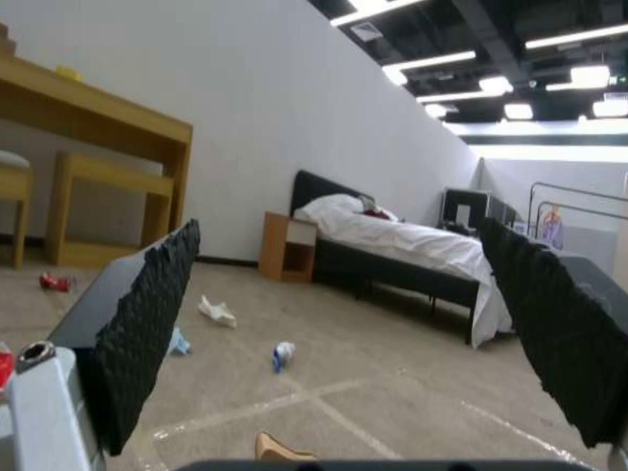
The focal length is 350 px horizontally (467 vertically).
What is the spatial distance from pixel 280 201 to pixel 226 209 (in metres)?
0.623

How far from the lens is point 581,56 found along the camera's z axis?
20.245 feet

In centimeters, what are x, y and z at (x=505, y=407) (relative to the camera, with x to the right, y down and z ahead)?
(78.3, 52.6, 141.5)

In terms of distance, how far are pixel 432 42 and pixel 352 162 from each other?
13.203 ft

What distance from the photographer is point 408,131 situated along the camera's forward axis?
5.061 metres

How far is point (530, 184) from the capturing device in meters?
6.333

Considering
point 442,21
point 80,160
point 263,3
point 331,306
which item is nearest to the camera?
point 80,160

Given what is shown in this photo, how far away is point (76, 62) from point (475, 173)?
21.687 ft

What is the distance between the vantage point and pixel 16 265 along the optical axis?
1.688m

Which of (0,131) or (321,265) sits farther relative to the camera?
(321,265)

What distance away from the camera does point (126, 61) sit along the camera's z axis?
8.123ft

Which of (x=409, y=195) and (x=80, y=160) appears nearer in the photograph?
(x=80, y=160)

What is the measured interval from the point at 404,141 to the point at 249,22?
8.794 ft

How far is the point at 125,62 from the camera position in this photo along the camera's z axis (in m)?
2.471

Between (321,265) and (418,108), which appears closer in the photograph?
(321,265)

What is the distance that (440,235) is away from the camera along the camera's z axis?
2554 mm

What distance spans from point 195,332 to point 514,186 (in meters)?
6.687

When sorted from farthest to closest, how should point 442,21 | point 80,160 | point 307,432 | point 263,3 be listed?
point 442,21
point 263,3
point 80,160
point 307,432

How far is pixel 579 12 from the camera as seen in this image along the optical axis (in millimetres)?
5304

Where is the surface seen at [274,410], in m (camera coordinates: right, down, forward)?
(-0.115, 0.382, 1.011)

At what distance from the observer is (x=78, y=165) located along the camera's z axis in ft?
6.379

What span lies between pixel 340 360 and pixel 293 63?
264.9cm

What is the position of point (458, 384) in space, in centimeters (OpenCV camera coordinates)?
(65.0, 50.2, 156.0)
